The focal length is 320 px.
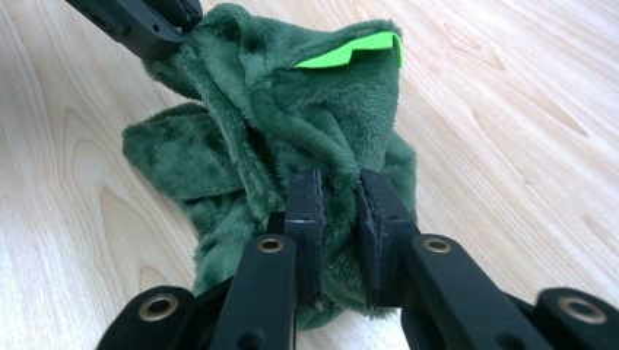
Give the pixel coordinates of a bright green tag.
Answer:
(343, 54)

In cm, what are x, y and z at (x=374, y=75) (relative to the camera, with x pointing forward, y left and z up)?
(10.9, -2.3, 3.4)

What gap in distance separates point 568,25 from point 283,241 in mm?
322

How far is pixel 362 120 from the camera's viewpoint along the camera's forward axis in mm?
109

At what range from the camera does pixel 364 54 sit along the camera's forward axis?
0.368 ft

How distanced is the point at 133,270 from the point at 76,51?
0.181m

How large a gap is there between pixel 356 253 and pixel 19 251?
0.620 ft

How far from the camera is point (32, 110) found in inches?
8.39

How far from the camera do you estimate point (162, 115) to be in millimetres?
179

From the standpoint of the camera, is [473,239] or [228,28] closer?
[228,28]

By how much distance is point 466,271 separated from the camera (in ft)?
0.199

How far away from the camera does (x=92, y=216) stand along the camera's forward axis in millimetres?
180

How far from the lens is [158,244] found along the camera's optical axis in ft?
0.568

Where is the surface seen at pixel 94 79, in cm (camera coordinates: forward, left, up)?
(22.6, 15.4, 6.8)

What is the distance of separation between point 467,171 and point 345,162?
0.134m

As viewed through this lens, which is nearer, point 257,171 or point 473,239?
point 257,171

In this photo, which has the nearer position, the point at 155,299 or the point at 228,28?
the point at 155,299

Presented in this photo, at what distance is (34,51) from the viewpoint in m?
0.237
